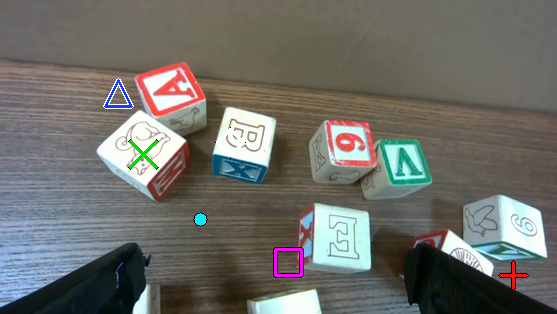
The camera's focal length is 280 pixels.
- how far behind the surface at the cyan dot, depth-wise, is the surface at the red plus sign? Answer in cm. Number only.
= 2.9
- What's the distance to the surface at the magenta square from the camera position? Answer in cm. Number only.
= 16.1
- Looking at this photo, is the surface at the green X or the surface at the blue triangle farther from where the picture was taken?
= surface at the blue triangle
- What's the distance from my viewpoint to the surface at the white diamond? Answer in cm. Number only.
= 15.0
